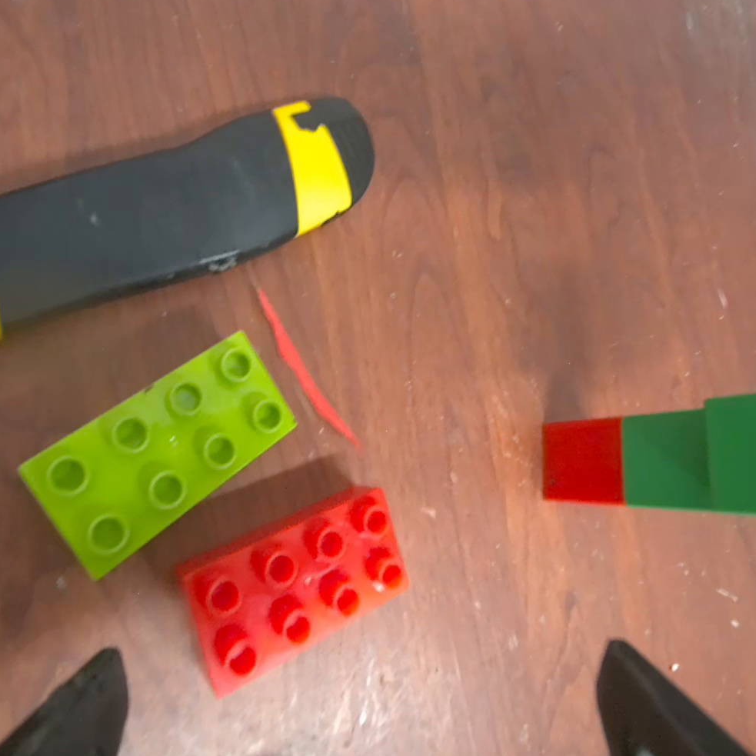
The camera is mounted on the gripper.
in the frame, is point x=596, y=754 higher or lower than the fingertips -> Lower.
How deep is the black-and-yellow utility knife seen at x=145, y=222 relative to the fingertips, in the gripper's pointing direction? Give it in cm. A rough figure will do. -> 8 centimeters.
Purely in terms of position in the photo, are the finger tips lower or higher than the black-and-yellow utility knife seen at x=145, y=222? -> Lower.
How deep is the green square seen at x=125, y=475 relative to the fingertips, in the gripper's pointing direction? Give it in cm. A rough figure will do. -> 4 centimeters.
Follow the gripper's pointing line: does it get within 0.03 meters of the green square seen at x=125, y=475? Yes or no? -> No.
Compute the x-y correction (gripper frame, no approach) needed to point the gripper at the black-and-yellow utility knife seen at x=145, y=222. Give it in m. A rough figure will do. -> Left 0.06 meters, then up 0.06 meters.
